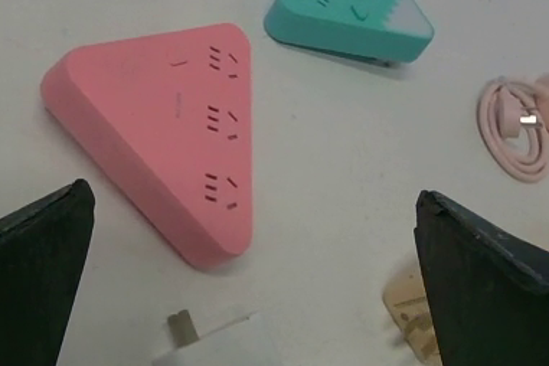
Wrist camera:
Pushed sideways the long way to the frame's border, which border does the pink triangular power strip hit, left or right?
right

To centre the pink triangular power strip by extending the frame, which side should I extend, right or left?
left

